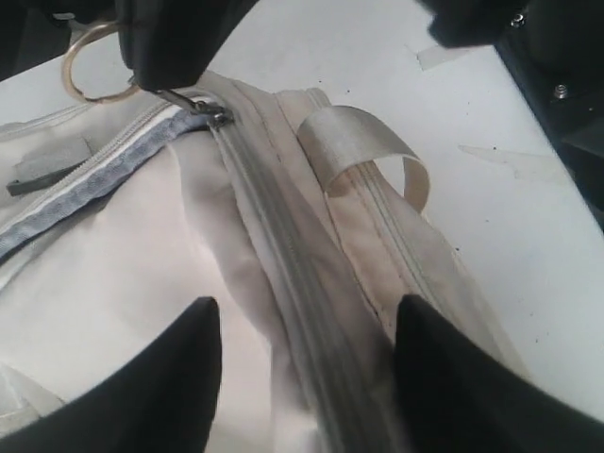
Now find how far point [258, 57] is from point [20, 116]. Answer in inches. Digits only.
11.4
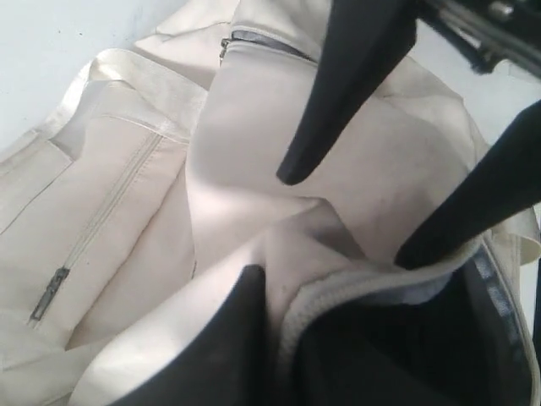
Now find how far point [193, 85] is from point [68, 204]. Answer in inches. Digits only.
5.7
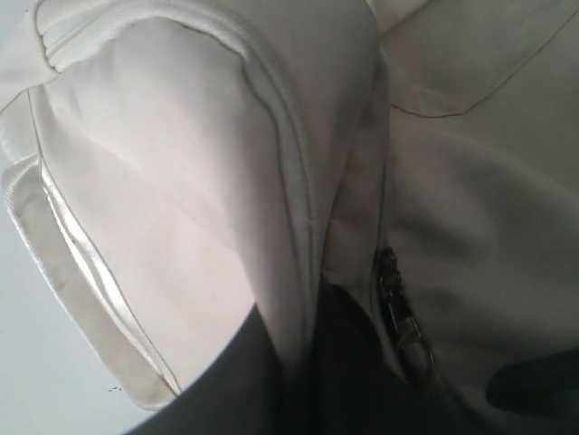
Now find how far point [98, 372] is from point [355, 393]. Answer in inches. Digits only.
10.2
